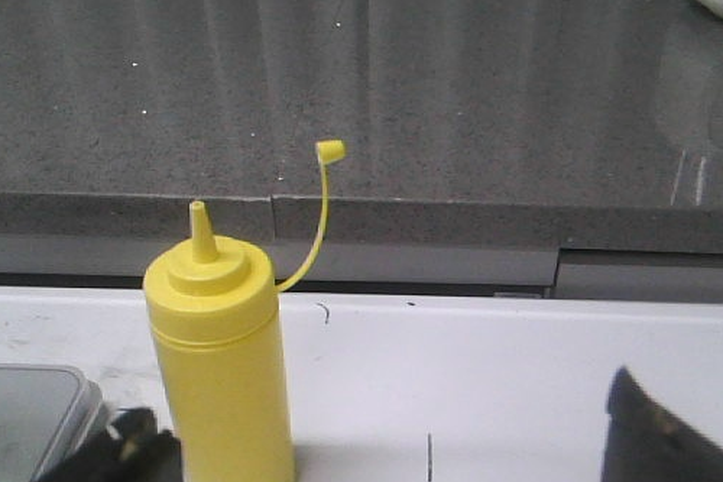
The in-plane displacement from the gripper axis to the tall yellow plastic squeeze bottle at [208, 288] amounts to 8 centimetres to the left and 5 centimetres down.
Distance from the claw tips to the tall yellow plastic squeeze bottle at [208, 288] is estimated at 22 centimetres.
